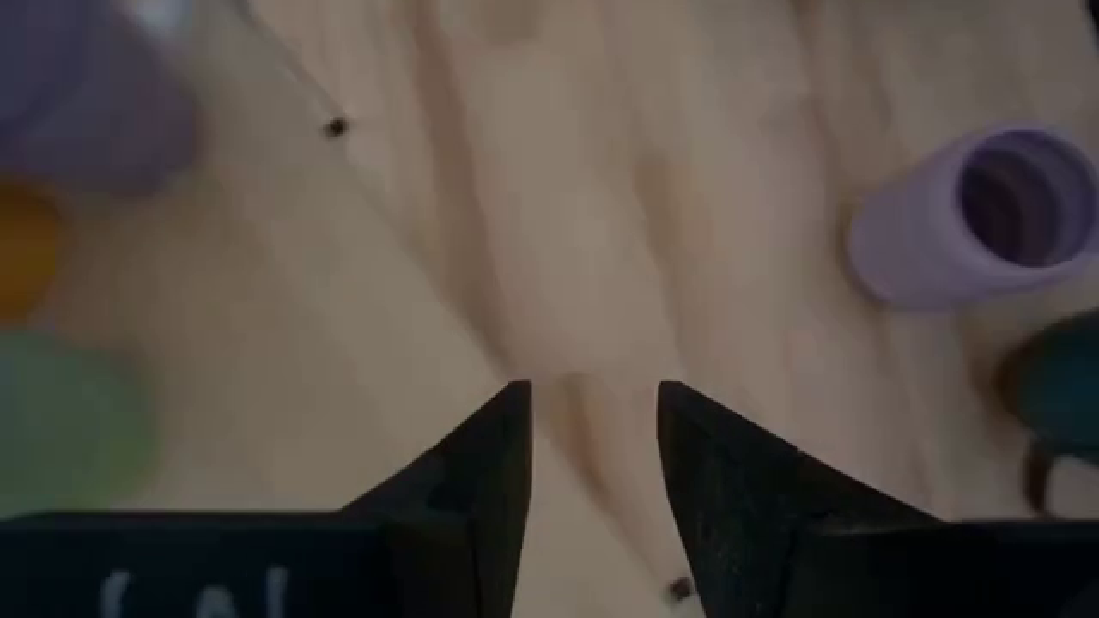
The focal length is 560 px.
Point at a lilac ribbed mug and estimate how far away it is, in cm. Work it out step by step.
Location: (1020, 224)
Endpoints: (954, 144), (992, 293)
Size in the image = √((992 − 954)² + (293 − 144)²) = 154 px
Actual size ≈ 8.1 cm
Distance from the camera = focal length × actual size ÷ size in the image = 560 × 8.1 ÷ 154 = 29.5 cm
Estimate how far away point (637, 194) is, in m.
0.387
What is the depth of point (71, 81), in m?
0.170
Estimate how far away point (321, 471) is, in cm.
22.6
